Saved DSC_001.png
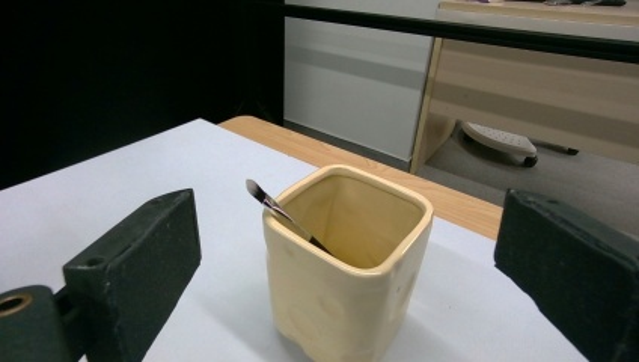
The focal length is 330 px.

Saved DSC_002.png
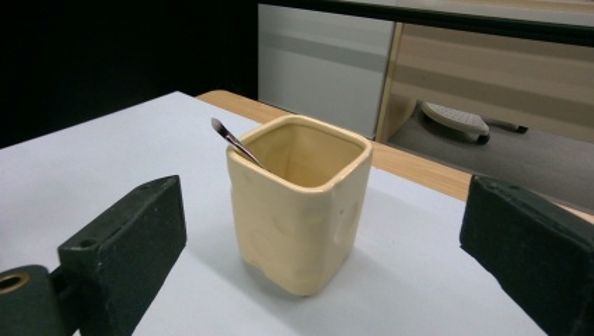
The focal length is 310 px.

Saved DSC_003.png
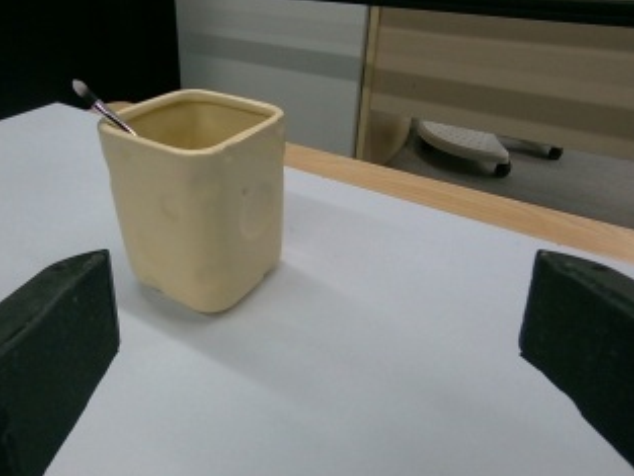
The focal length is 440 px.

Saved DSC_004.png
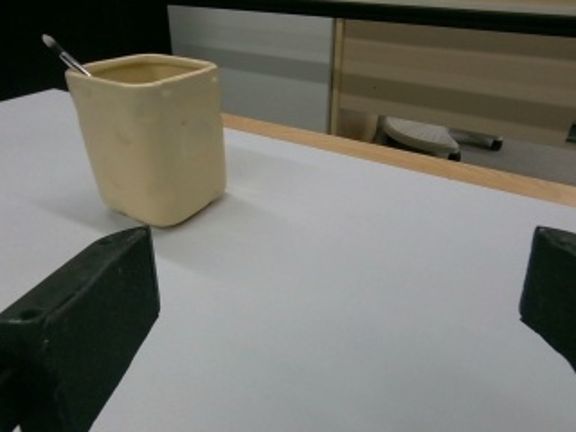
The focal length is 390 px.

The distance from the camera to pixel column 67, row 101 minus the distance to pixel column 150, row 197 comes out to 29 centimetres.
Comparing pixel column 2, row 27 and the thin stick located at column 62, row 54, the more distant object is pixel column 2, row 27.
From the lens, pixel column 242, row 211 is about 32 centimetres away.
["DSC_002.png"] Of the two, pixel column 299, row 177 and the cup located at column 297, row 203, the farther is pixel column 299, row 177.
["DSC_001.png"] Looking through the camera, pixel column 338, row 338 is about 18 centimetres away.
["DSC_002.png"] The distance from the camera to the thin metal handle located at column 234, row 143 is 20 centimetres.
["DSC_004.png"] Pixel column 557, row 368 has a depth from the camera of 19 centimetres.
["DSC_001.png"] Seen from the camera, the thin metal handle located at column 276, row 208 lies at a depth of 18 centimetres.
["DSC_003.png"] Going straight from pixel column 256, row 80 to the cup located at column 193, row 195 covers 150 centimetres.
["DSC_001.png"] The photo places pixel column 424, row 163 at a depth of 165 centimetres.
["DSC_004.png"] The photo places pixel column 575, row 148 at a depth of 119 centimetres.
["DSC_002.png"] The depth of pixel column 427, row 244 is 28 centimetres.
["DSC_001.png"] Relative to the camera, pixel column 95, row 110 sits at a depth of 103 centimetres.
